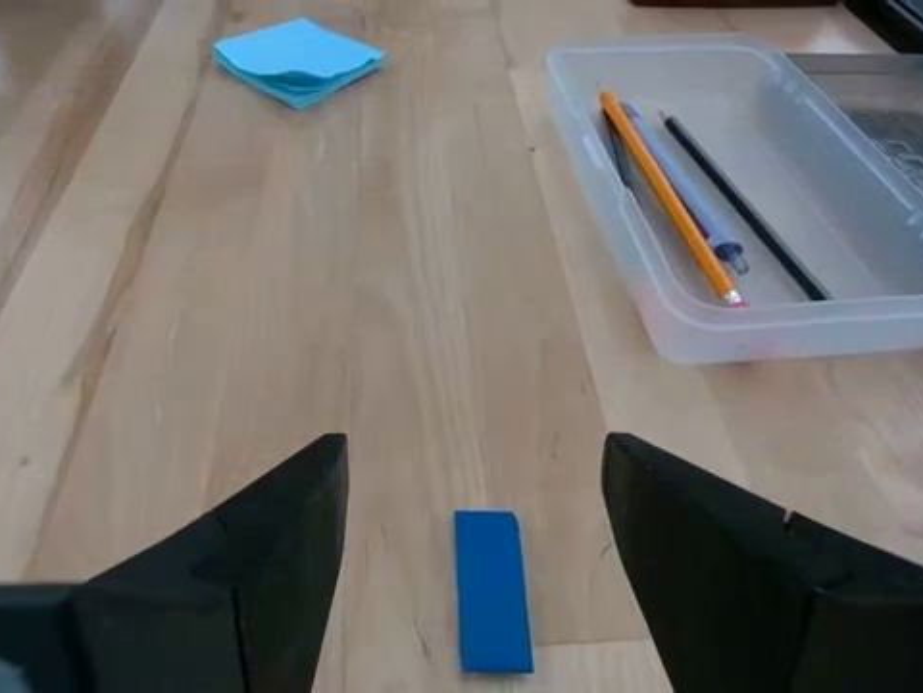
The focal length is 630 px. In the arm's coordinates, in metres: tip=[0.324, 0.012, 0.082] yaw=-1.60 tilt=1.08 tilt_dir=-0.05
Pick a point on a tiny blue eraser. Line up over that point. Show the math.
Tiny blue eraser: pixel (491, 590)
Spot straight below the gripper: (436, 629)
Gap right in the image: about 0.017 m
Gap up in the image: about 0.010 m
Image right, in the arm's axes = (cos(yaw), sin(yaw)) = (cos(-1.60), sin(-1.60)) = (-0.029, -1.000)
Image up, in the arm's axes = (-sin(yaw), cos(yaw)) = (1.000, -0.029)
Move = gap right * image right + gap up * image up = 0.017 * (-0.029, -1.000) + 0.010 * (1.000, -0.029) = (0.010, -0.017) m
New position = tip + move = (0.324, 0.012) + (0.010, -0.017) = (0.334, -0.005) m
Distance to move = sqrt(0.010^2 + (-0.017)^2) = 0.01972 m
Already lined up (within 0.02 m)? 0.01972 < 0.02, so yes
